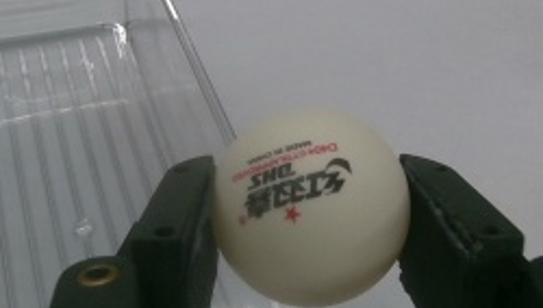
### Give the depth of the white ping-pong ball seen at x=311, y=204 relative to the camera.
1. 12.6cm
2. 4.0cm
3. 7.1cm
3

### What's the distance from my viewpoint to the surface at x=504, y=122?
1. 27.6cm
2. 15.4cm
1

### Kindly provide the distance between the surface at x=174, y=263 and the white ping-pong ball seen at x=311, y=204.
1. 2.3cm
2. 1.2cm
1

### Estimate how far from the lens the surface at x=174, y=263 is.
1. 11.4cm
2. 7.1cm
2

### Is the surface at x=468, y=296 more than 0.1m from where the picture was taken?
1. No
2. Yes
1

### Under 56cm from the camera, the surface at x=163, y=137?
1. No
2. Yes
2

